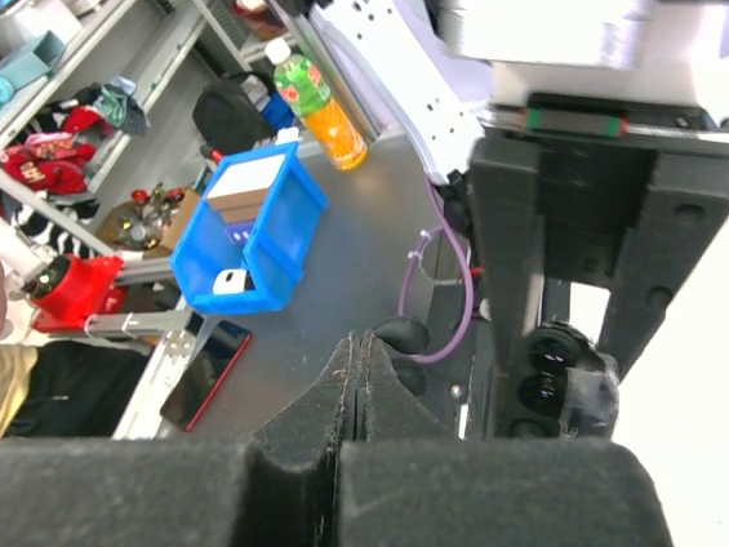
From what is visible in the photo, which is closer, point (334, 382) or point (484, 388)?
point (334, 382)

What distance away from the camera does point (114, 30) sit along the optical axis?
2517 millimetres

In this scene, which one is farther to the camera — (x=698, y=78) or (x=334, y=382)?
(x=698, y=78)

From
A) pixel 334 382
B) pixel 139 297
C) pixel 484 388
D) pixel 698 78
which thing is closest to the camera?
pixel 334 382

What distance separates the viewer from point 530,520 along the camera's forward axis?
0.099 feet

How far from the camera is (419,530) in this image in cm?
3.0

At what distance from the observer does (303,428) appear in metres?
0.081

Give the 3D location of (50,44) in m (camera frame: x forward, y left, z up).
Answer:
(1.906, 1.155, 0.844)

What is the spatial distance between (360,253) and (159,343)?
36.8cm

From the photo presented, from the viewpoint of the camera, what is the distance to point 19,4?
6.106ft

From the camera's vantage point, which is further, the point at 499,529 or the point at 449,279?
the point at 449,279

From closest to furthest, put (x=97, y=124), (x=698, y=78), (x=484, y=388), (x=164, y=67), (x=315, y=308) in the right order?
(x=698, y=78), (x=484, y=388), (x=315, y=308), (x=97, y=124), (x=164, y=67)

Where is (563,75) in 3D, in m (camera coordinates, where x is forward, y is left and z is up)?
(0.143, -0.057, 0.057)

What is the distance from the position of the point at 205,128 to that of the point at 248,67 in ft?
1.611

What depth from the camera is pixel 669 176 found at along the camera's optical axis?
0.424 ft

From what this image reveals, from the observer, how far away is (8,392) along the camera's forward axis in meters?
0.890

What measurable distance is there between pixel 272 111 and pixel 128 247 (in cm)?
85.7

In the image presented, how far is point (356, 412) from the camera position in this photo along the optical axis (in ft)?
0.295

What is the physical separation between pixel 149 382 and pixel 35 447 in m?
0.816

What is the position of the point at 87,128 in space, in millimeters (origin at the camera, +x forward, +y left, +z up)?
(1996, 1073, 562)

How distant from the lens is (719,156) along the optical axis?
127 millimetres

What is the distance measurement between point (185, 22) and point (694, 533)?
291.5 centimetres

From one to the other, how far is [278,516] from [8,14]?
238.2 cm
